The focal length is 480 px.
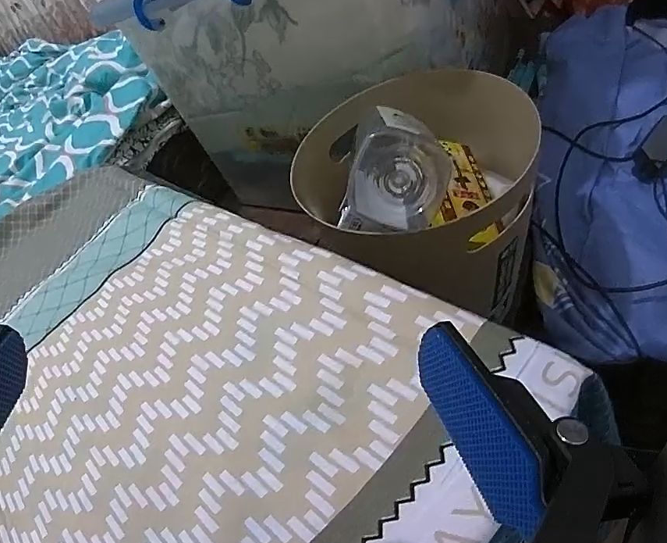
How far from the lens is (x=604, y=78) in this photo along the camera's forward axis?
571 millimetres

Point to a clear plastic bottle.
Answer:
[387, 176]

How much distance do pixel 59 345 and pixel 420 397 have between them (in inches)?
10.53

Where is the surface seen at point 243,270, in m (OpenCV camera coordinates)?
(-0.058, 0.000, 0.310)

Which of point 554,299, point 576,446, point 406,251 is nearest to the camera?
point 576,446

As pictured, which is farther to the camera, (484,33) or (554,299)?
(484,33)

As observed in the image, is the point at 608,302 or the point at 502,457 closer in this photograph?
the point at 502,457

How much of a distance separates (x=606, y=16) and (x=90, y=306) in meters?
0.805

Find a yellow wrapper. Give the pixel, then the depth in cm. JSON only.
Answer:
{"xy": [465, 180], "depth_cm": 40.4}

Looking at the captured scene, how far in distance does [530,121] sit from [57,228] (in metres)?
0.495

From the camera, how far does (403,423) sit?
0.683 ft

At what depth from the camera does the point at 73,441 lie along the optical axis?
25.1 centimetres

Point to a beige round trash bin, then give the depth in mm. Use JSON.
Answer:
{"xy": [512, 137], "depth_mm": 394}

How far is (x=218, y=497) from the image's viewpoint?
206 mm

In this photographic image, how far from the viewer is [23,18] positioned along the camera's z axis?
150.1 cm

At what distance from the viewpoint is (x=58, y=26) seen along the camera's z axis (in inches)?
58.13

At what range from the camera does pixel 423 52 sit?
432 mm

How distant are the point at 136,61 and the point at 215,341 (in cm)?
72.4

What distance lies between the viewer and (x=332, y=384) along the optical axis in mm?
235

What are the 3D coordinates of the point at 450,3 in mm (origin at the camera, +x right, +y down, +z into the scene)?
(143, -281, 460)
